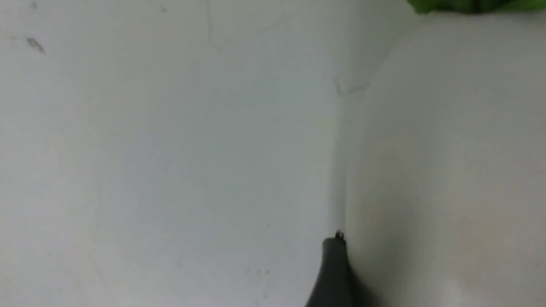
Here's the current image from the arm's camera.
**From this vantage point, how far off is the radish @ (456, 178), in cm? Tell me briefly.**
From the viewpoint of this photo, the radish @ (456, 178) is 9.6 cm away.

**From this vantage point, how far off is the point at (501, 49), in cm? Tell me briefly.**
From the viewpoint of this photo, the point at (501, 49) is 9.4 cm away.

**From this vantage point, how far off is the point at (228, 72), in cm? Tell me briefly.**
From the viewpoint of this photo, the point at (228, 72) is 12.2 cm away.

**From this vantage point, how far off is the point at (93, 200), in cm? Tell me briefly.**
From the viewpoint of this photo, the point at (93, 200) is 13.4 cm away.

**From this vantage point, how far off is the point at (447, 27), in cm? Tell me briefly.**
From the viewpoint of this photo, the point at (447, 27) is 9.8 cm away.

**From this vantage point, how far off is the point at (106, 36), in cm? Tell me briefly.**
From the viewpoint of this photo, the point at (106, 36) is 12.0 cm away.

